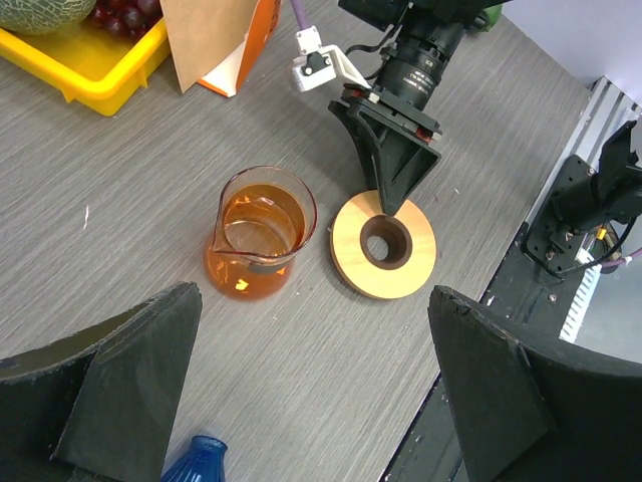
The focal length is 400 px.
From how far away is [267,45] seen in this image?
0.49m

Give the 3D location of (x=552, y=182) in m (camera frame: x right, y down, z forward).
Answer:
(0.331, -0.087, 0.561)

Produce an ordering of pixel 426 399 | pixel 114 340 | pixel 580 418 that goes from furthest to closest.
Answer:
1. pixel 426 399
2. pixel 114 340
3. pixel 580 418

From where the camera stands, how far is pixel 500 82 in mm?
596

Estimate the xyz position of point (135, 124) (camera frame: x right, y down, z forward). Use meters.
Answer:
(-0.195, -0.125, 0.411)

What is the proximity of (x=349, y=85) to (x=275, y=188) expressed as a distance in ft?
0.46

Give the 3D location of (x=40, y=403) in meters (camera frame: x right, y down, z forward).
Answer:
(-0.046, 0.026, 0.064)

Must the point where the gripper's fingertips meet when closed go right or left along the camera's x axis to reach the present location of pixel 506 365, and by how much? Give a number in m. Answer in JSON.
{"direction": "right", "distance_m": 0.045}

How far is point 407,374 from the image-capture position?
0.41 metres

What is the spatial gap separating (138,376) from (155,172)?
344mm

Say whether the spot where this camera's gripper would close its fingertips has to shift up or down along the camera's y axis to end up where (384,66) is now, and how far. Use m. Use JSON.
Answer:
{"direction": "up", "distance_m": 0.188}

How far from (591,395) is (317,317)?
1.144 feet

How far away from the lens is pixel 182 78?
1.359ft

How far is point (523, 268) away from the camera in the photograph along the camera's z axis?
0.50 m

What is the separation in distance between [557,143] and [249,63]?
1.525 ft

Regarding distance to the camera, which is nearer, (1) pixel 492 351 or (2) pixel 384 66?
(1) pixel 492 351

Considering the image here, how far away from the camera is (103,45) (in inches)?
16.59

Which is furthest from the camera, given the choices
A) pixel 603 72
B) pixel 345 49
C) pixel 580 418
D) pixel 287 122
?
pixel 603 72

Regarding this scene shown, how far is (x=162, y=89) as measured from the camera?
431 millimetres

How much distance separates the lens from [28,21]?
329 millimetres

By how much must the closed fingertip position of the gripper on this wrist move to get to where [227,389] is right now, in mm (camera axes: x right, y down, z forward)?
(-83, 115, 210)

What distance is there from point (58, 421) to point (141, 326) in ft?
0.11

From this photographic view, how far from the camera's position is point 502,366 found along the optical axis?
91 mm

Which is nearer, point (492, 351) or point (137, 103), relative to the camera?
point (492, 351)

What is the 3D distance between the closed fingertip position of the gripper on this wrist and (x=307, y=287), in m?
0.26

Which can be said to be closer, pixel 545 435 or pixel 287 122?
pixel 545 435

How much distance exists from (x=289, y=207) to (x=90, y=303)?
199 mm
